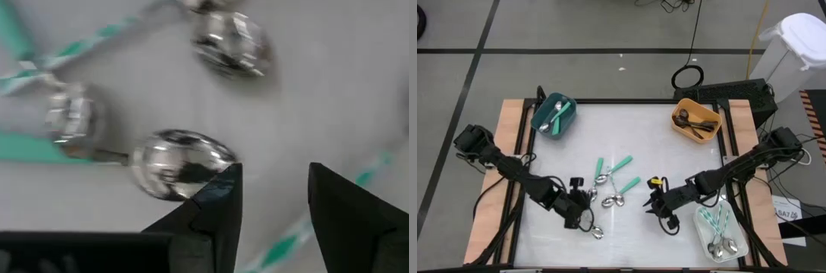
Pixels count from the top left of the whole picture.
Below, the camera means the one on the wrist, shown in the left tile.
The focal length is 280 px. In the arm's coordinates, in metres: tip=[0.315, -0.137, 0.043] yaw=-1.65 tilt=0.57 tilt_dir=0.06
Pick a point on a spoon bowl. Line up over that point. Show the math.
Spoon bowl: at (180, 160)
Where the gripper would land: (273, 182)
Gap right in the picture ~ -0.050 m
Gap up in the picture ~ 0.012 m
Picture right, in the arm's axes = (cos(yaw), sin(yaw)) = (cos(-1.65), sin(-1.65)) = (-0.079, -0.997)
Picture up, in the arm's axes = (-sin(yaw), cos(yaw)) = (0.997, -0.079)
Move = gap right * picture right + gap up * picture up = -0.050 * (-0.079, -0.997) + 0.012 * (0.997, -0.079) = (0.016, 0.049) m
New position = tip + move = (0.315, -0.137) + (0.016, 0.049) = (0.331, -0.088) m
Length of the move = sqrt(0.016**2 + 0.049**2) = 0.052 m
Lined up before moving (within 0.02 m)? 0.052 >= 0.02, so no
